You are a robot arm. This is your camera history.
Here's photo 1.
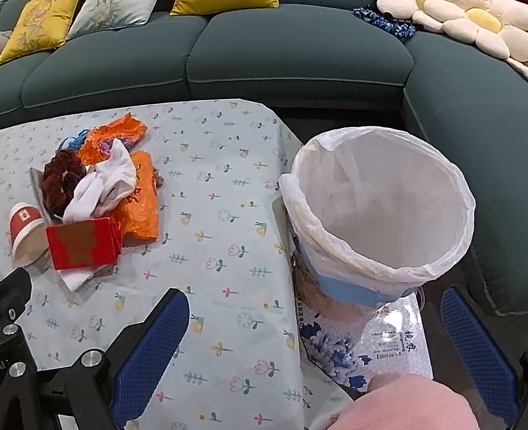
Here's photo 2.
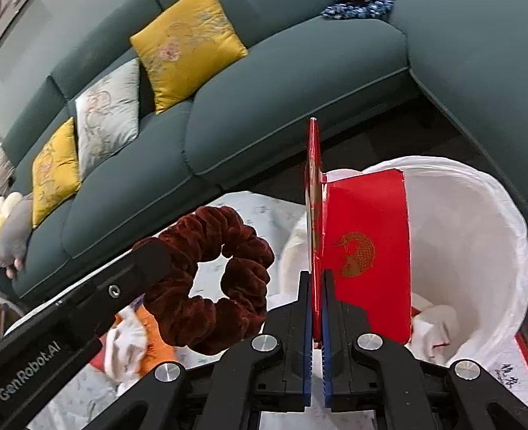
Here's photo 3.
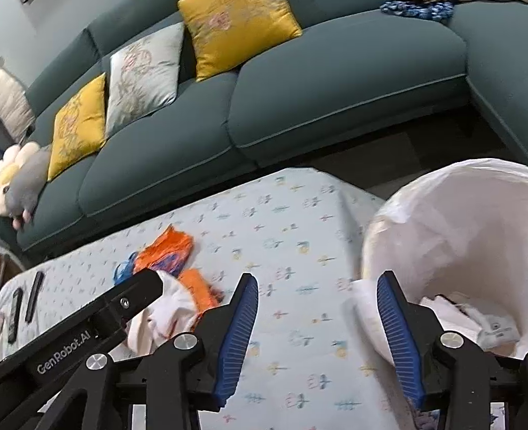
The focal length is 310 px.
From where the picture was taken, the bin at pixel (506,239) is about 0.330 m away.
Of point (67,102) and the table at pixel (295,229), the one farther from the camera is point (67,102).
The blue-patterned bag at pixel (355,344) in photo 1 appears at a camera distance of 0.505 m.
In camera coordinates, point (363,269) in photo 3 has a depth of 0.290 m.
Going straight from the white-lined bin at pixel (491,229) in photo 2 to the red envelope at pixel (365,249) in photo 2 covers 0.233 m.
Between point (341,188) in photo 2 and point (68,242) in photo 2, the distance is 1.268 m.
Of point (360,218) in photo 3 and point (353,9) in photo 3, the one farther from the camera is point (353,9) in photo 3.
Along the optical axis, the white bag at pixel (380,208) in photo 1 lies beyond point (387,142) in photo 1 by 0.089 m.
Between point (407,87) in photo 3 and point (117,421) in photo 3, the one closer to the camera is point (117,421) in photo 3.
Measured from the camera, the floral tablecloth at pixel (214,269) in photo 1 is 0.345 m away.
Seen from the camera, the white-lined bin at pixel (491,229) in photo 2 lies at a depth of 0.265 m.
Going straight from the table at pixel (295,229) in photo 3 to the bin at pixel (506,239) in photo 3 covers 0.295 m.
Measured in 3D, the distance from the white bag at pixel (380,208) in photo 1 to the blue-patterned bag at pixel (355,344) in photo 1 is 0.253 m.
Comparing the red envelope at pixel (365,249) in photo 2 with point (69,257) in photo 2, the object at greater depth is point (69,257) in photo 2.
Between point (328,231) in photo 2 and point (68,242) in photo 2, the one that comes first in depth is point (328,231) in photo 2.
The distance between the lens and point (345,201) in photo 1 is 0.539 m.
